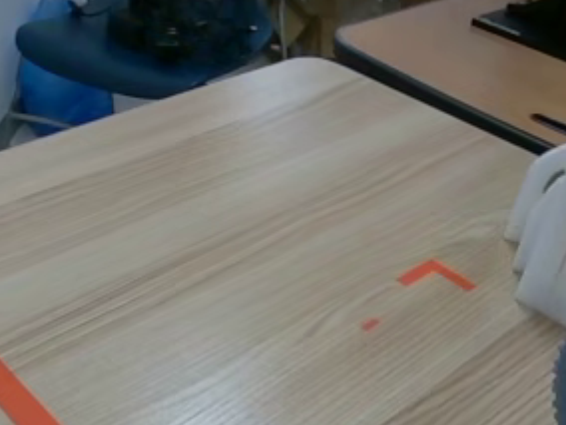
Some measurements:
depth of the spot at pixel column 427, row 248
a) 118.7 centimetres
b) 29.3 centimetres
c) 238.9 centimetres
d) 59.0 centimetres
d
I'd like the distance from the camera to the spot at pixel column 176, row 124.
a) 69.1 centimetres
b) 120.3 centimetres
a
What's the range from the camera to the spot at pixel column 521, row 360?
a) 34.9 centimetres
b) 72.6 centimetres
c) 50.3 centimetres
c
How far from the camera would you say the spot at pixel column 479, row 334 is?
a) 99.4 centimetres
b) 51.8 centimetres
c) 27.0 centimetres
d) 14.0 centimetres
b
